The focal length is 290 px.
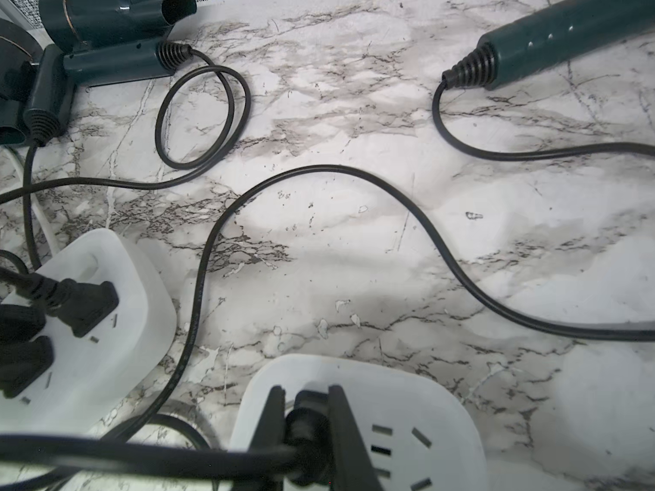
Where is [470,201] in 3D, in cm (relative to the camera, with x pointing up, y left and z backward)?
(2.4, -8.3, -17.5)

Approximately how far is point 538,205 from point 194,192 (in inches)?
8.79

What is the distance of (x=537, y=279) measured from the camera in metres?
0.152

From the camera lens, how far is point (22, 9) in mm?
454

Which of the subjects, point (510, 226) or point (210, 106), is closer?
point (510, 226)

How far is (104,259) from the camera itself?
0.536 feet

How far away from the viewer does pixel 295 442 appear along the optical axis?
76mm

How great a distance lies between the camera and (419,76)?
225 millimetres

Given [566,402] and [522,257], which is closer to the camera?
[566,402]

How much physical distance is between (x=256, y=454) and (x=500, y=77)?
0.235 meters

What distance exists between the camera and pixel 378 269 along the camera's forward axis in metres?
0.167

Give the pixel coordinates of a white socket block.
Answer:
[413,393]

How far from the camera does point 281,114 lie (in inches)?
9.11

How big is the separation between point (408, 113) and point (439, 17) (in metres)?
0.107

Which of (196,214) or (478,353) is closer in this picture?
(478,353)

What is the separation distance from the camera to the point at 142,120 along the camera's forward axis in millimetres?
260

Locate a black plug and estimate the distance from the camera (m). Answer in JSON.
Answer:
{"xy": [304, 416], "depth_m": 0.082}

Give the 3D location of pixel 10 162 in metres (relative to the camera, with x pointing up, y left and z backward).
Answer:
(0.078, 0.321, -0.271)

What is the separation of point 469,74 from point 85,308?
26.5 centimetres
